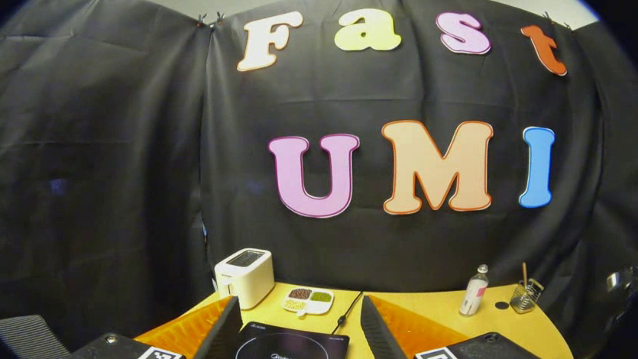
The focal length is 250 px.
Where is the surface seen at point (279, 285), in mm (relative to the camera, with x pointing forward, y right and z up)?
(798, -139, -433)

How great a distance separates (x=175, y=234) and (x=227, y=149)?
16.76 inches

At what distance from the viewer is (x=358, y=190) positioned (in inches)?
28.44

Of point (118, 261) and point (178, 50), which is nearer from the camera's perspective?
point (118, 261)

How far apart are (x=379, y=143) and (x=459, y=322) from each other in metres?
0.64

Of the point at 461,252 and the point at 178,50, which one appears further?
the point at 178,50

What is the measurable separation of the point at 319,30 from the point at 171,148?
28.72 inches

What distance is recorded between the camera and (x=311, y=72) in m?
0.74

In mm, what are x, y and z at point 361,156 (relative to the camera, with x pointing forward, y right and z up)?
(709, 124, 78)

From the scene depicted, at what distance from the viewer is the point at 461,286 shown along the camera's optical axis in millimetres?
660

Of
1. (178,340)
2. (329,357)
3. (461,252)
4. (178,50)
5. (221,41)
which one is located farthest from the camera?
(221,41)

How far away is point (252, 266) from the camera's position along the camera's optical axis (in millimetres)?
665

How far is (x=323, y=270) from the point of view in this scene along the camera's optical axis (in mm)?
780

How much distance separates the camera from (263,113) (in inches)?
31.91

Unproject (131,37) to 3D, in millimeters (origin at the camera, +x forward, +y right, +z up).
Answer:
(524, -642, 590)

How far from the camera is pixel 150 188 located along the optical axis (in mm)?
696

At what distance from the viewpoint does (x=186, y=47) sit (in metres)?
0.79

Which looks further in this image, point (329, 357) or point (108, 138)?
point (108, 138)

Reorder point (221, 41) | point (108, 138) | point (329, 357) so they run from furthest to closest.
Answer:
point (221, 41) > point (108, 138) > point (329, 357)

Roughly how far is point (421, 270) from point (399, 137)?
47.8 cm

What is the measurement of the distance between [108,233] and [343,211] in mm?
750

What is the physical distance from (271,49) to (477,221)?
3.184ft

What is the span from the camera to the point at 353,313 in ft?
2.01
